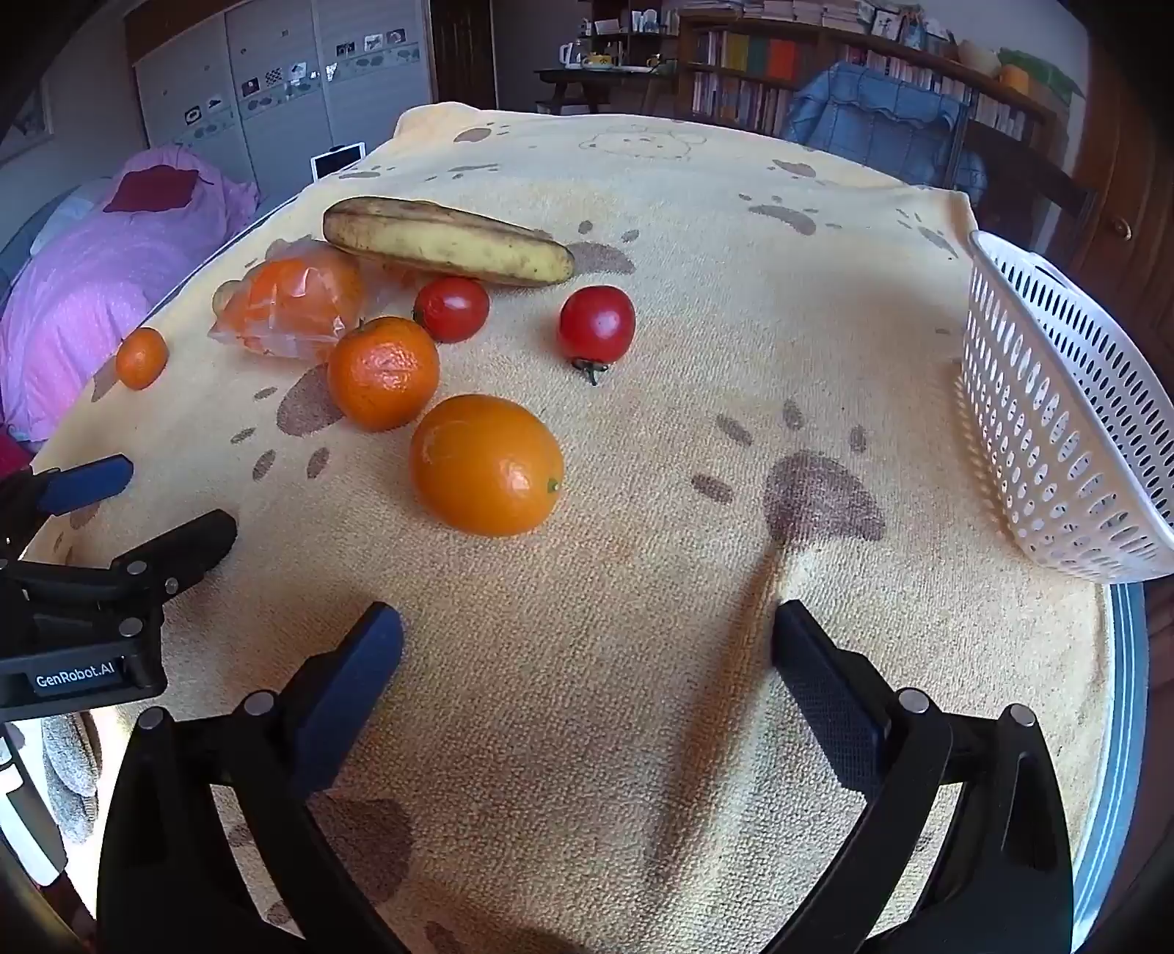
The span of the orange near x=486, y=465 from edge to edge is 39 mm.
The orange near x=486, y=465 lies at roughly 103 mm from the camera.
